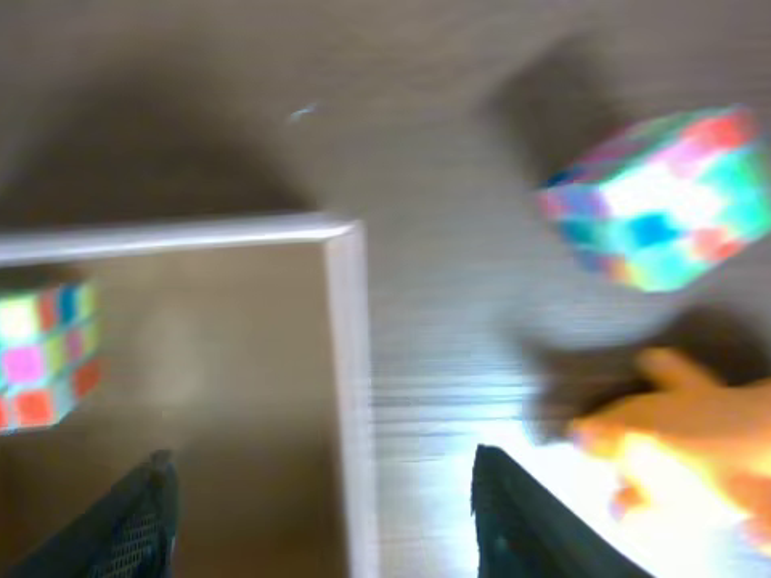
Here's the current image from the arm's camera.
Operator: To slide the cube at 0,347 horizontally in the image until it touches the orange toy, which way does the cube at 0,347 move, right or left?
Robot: right
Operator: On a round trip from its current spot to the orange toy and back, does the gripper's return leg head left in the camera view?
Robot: yes
